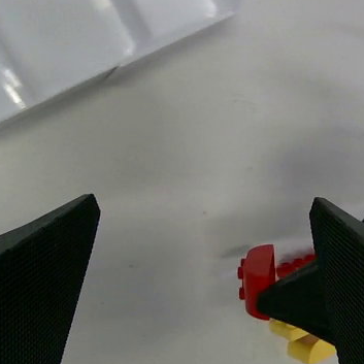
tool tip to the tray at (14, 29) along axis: 17.3 centimetres
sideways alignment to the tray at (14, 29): 14.4 centimetres left
